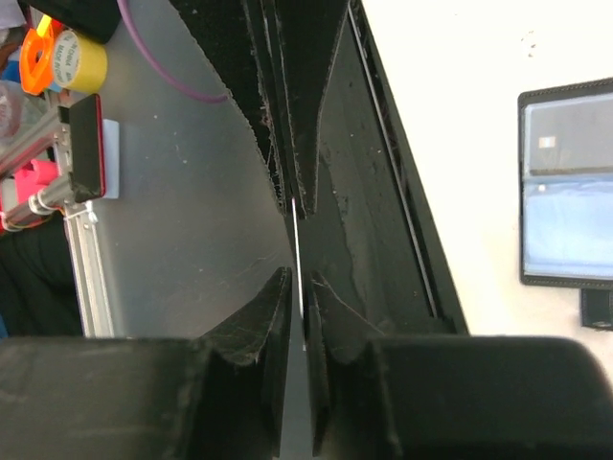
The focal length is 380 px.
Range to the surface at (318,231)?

409mm

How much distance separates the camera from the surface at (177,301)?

527mm

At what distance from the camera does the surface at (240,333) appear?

82mm

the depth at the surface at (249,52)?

82mm

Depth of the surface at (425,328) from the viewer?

353mm

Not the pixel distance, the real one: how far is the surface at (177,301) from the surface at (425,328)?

339mm

